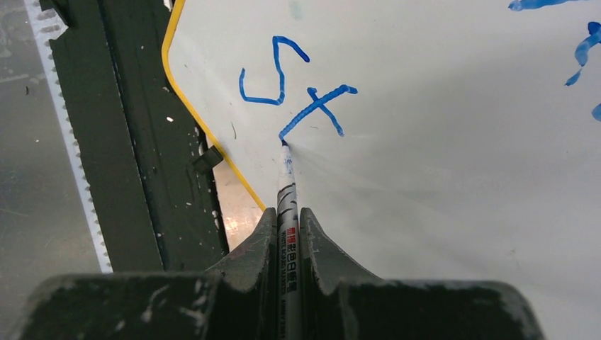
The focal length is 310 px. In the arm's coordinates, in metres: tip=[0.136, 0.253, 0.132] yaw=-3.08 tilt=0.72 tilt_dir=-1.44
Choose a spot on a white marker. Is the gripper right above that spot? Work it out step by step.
White marker: pixel (287, 198)
Where the gripper would land: (299, 190)
Offset right in the picture ≈ -0.003 m
Offset up in the picture ≈ 0.008 m (measured parallel to the ground, though from here the point appears below the landing spot)
Picture right, in the arm's axes = (cos(yaw), sin(yaw)) = (cos(-3.08), sin(-3.08)) = (-0.998, -0.062)
Picture up, in the arm's axes = (-sin(yaw), cos(yaw)) = (0.062, -0.998)
Move = offset right * picture right + offset up * picture up = -0.003 * (-0.998, -0.062) + 0.008 * (0.062, -0.998) = (0.003, -0.008) m
New position = tip + move = (0.136, 0.253) + (0.003, -0.008) = (0.139, 0.245) m
Distance to move = sqrt(0.003^2 + (-0.008)^2) = 0.009 m
Lined up (within 0.02 m)? 0.009 < 0.02, so yes
